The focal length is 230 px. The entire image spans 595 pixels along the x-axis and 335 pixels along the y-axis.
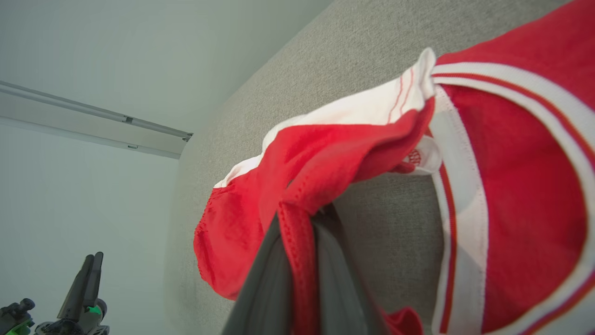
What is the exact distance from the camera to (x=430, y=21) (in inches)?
5.62

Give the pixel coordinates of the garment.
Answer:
(326, 167)

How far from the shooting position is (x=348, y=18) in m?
0.195

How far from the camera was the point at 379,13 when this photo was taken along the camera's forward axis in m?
0.171

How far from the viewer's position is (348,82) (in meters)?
0.184
